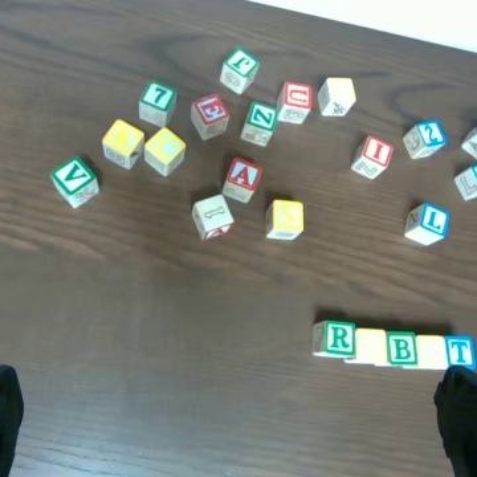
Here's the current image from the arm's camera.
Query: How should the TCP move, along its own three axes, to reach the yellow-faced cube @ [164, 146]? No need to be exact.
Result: The hand-frame displacement from the fingertips to the yellow-faced cube @ [164, 146] is 6cm left, 3cm down and 34cm forward.
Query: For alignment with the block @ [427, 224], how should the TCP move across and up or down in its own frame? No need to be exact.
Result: The in-plane displacement from the gripper axis to the block @ [427, 224] amounts to 21cm right and 11cm down.
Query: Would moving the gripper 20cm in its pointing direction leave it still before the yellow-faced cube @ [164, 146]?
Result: Yes.
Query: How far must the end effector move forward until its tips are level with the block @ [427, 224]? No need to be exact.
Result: To be level with the block @ [427, 224], the gripper must still advance 33cm.
